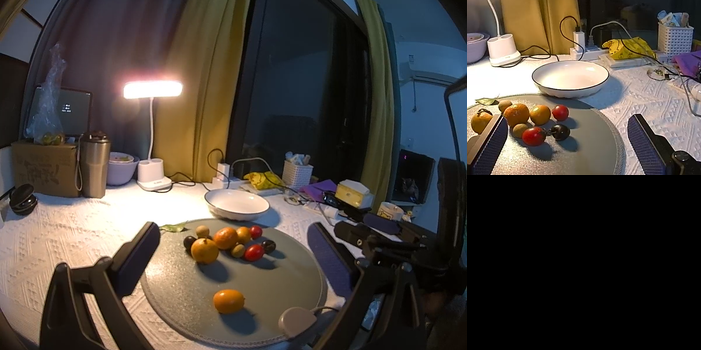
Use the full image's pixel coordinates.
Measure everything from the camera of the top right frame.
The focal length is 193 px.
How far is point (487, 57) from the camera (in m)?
0.649
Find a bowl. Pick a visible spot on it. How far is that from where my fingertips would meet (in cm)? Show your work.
Where the fingertips would meet: at (569, 117), depth ≈ 12.9 cm
Bowl: at (570, 79), depth ≈ 47.1 cm
Ahead = object depth - fingertip depth = 47.1 - 12.9 = 34.2 cm
Right of the fingertips ≈ 0.6 cm
Down from the fingertips ≈ -0.1 cm
Distance = √(ahead² + right² + down²) = √(34.2² + 0.6² + (-0.1)²) = 34.2 cm
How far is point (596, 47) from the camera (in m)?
0.637
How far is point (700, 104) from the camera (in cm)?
32.6
